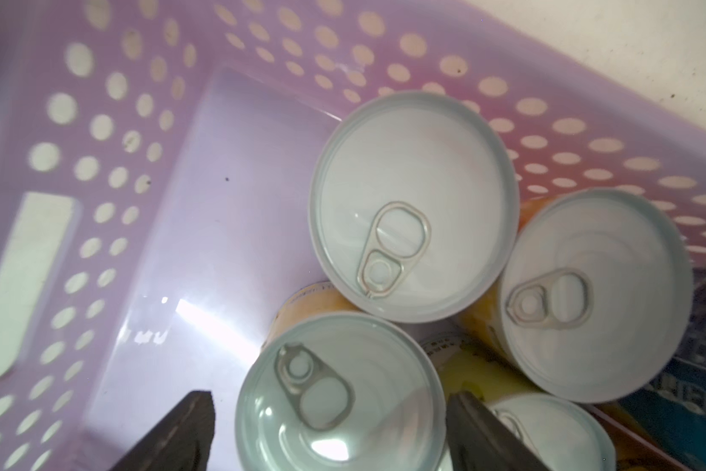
> What distance is the yellow-labelled can @ (339, 406) from the camera at? (Unit: centimeters) Leave out the unit.
10
